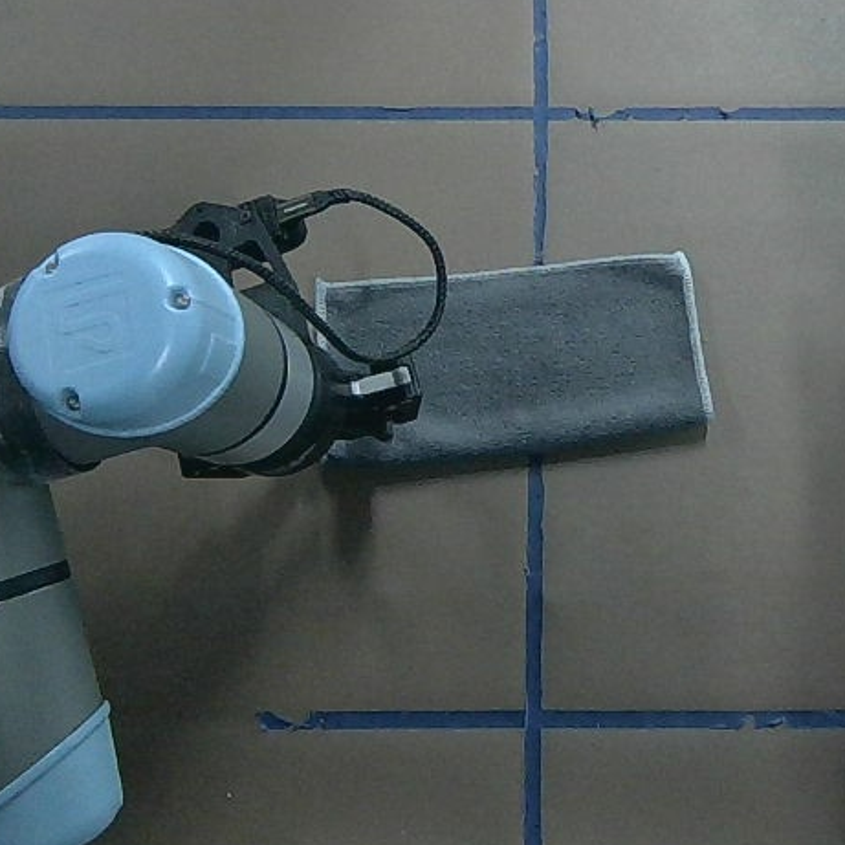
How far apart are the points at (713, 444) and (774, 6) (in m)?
0.328
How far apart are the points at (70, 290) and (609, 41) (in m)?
0.518
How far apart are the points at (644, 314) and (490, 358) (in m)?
0.105
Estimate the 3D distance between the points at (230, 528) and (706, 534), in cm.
29.5
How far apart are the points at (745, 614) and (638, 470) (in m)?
0.109
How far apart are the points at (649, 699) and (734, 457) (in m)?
0.156
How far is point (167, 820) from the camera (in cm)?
73.4
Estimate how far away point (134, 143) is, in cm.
88.8
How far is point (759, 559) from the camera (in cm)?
79.1
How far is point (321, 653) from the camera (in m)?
0.765
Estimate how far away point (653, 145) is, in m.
0.890
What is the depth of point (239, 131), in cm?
89.2
